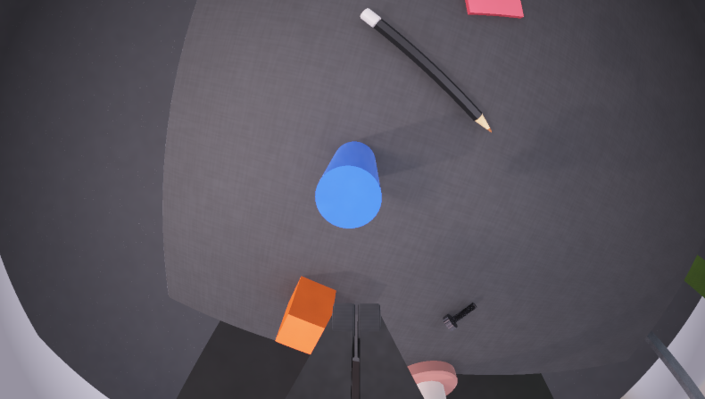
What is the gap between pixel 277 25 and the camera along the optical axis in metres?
0.185

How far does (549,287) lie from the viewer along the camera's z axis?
10.28 inches

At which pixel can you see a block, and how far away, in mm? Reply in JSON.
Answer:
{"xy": [306, 315], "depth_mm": 218}

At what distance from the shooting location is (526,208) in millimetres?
228

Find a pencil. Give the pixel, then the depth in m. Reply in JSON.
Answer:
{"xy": [425, 65], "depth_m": 0.184}

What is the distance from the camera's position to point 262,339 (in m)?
0.575

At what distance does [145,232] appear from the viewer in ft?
3.226

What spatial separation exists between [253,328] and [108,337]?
235.4 cm

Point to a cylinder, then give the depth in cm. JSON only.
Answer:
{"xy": [350, 187], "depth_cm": 13.9}

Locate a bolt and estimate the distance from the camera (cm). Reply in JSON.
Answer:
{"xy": [452, 320], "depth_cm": 26.3}

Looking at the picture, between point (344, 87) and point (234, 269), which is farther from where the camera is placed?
point (234, 269)

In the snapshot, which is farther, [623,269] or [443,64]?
[623,269]

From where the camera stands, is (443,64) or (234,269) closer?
(443,64)

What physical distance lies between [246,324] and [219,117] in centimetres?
23.9

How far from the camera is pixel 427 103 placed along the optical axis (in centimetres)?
20.2

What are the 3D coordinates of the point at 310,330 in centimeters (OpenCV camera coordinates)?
(-3.6, 11.3, 21.6)

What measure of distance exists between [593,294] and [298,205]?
0.412 m

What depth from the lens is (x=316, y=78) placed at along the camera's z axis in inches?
7.86

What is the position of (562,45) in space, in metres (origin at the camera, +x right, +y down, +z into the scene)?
(0.194, -0.141, 0.172)

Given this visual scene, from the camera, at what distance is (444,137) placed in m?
0.211

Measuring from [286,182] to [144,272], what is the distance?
1353 millimetres
